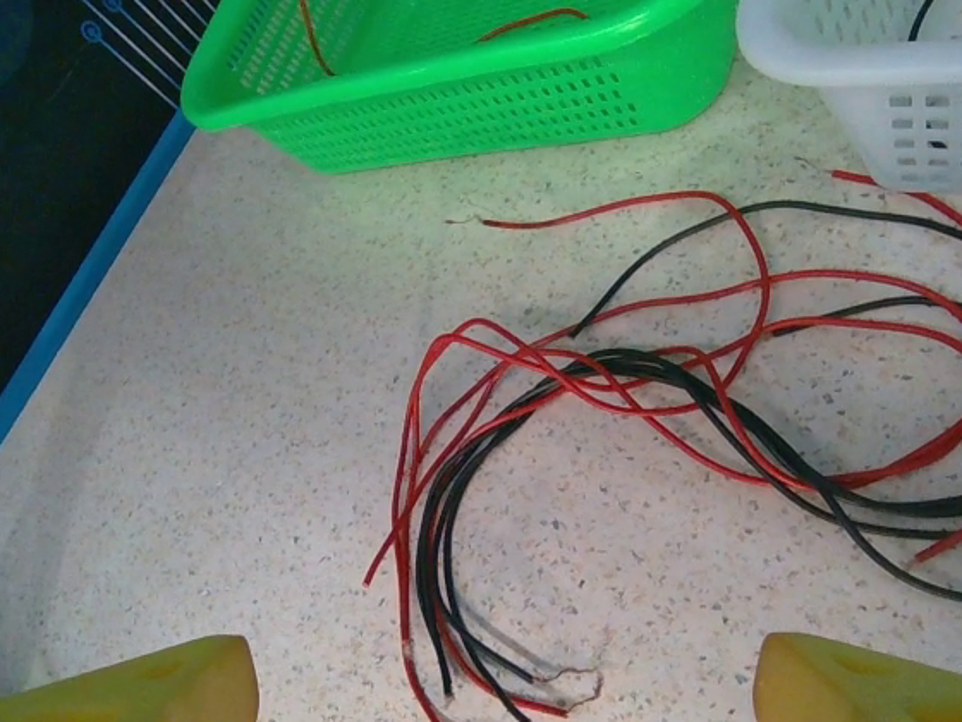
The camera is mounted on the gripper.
[request] For the white basket @ (940,110) to end up at the green basket @ (416,93), does it shift right or left?
[reply] left
[request] Camera-relative depth: does the white basket @ (940,110) move closer or farther to get to the green basket @ (416,93)?
[reply] farther
